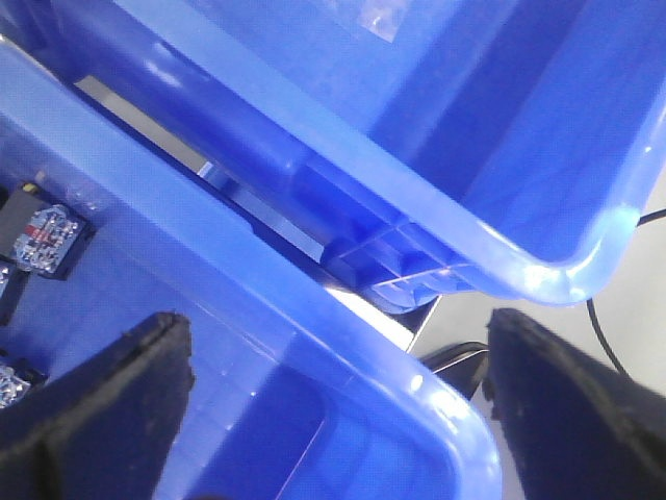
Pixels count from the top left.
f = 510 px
- The spot at <80, 28> is how far from the camera?
Options: 7.0 in | 0.7 in | 1.5 in | 3.3 in
- 7.0 in
- Using depth, how far is the spot at <439, 467> from the spot at <52, 227>?
Options: 3.8 in | 8.2 in
- 8.2 in
- please estimate depth for the spot at <390, 123>
Options: 3.7 in | 7.1 in | 13.6 in | 1.9 in
- 13.6 in
- So how far away from us is the spot at <241, 247> in this picture?
Options: 6.0 in | 8.5 in | 12.2 in
- 6.0 in
- am i right that the spot at <486, 173> is further from camera than the spot at <52, 227>
Options: No | Yes
- Yes
- Checking: how far is the spot at <614, 419> from my camera right now?
Options: 1.5 in | 2.9 in | 0.8 in
- 2.9 in
